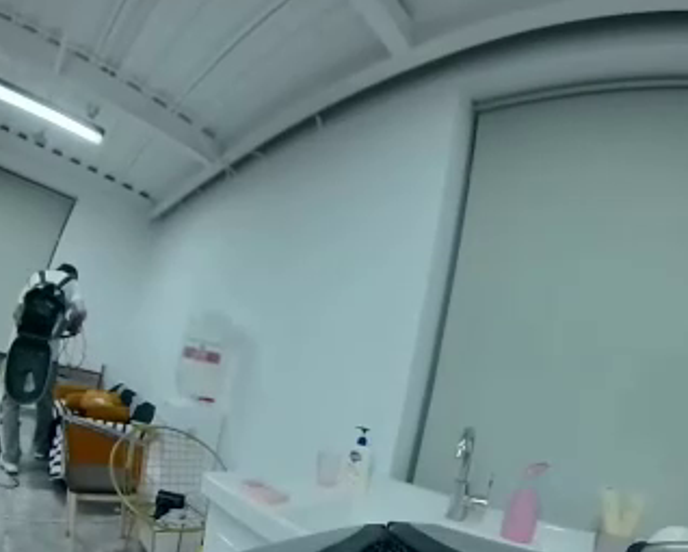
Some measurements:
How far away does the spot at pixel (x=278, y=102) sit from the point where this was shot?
About 2461 mm.
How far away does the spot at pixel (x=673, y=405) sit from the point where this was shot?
About 590 mm.
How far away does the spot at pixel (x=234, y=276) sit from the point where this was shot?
About 2182 mm.
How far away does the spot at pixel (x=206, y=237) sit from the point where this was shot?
About 2885 mm.
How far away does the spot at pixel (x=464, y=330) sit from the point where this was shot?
About 1133 mm.
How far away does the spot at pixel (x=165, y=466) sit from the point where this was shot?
About 1392 mm.
